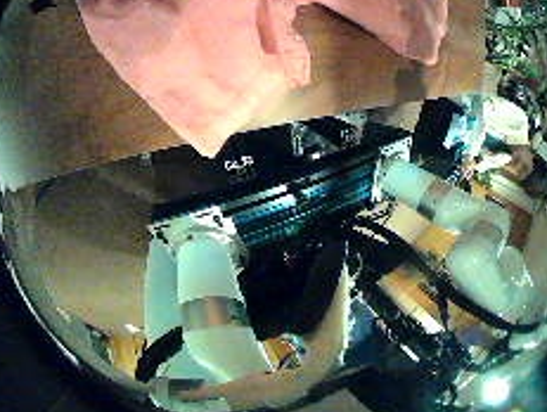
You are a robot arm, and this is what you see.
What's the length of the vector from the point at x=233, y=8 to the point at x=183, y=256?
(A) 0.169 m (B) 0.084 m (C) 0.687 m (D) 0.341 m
D

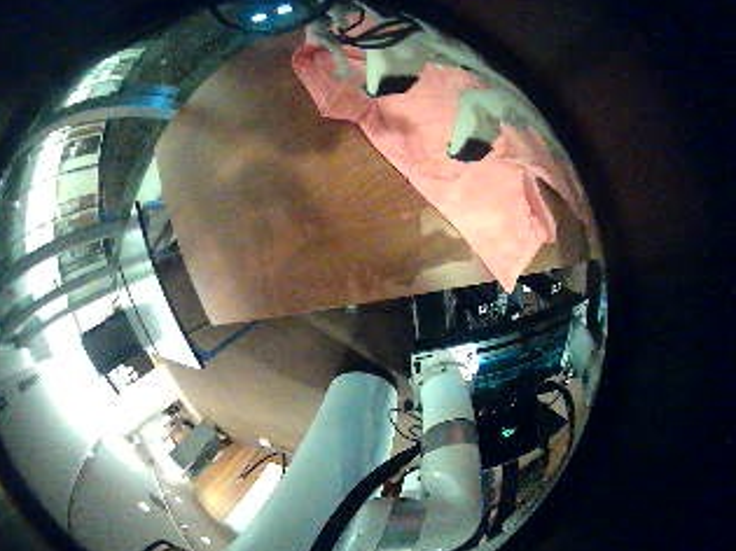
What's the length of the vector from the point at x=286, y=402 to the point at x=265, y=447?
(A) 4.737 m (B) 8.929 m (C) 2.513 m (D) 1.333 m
C

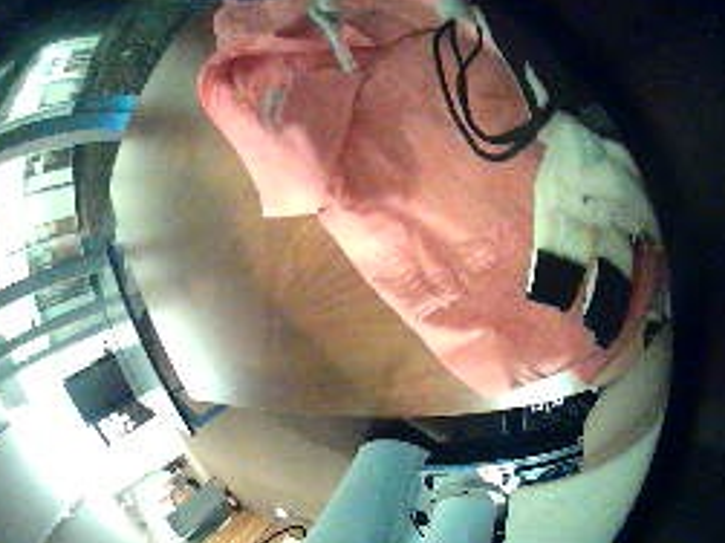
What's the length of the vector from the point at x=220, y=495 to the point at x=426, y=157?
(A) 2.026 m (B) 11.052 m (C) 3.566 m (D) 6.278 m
D

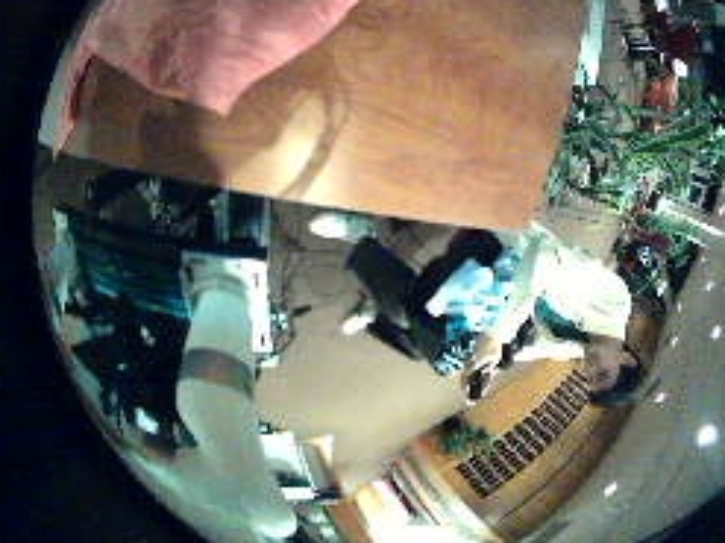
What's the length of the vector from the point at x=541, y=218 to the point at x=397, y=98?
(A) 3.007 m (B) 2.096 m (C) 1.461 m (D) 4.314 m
B

